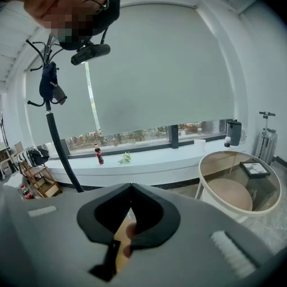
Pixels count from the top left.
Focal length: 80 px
Operator: Range to the point at x=179, y=128? Reply in plain English.
Robot: It's roughly 103.0 centimeters from the lens.
Operator: What depth does the camera see the point at x=162, y=103 at? Reply in plain English.
Robot: Estimated at 77.1 centimeters.
Operator: How far back from the lens is the point at x=131, y=96? Reply in plain English.
Robot: 74.5 centimeters.
Operator: How far away does the point at x=107, y=179 sit from the point where this was shot? Reply in plain English.
Robot: Somewhere near 83.0 centimeters.
Operator: How long would a straight line from the point at x=131, y=96 to the point at x=162, y=103 be? Reply in plain English.
Robot: Close to 30.1 centimeters.
Operator: Estimate the distance from the camera to the point at x=103, y=127. Reply in plain English.
Robot: About 83.9 centimeters.
Operator: The point at x=163, y=69 is how far from the camera? Reply in plain English.
Robot: Its depth is about 65.7 centimeters.
